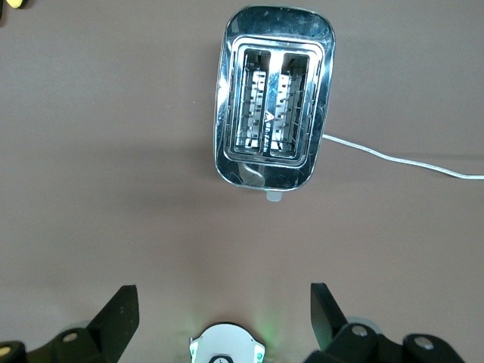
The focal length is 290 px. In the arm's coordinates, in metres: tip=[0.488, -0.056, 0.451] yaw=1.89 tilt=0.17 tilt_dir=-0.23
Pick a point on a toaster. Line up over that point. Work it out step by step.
Toaster: pixel (274, 98)
Where the gripper would land: (250, 175)
Error right in the image ≈ 0.033 m
Error up in the image ≈ 0.108 m
Image right, in the arm's axes = (cos(yaw), sin(yaw)) = (cos(1.89), sin(1.89)) = (-0.314, 0.949)
Image up, in the arm's axes = (-sin(yaw), cos(yaw)) = (-0.949, -0.314)
Move = error right × image right + error up × image up = 0.033 × (-0.314, 0.949) + 0.108 × (-0.949, -0.314) = (-0.113, -0.003) m
Goal = tip + move = (0.488, -0.056) + (-0.113, -0.003) = (0.375, -0.059) m
Length of the move = √((-0.113)² + (-0.003)²) = 0.113 m
Lined up before moving (within 0.02 m)? 0.113 ≥ 0.02, so no
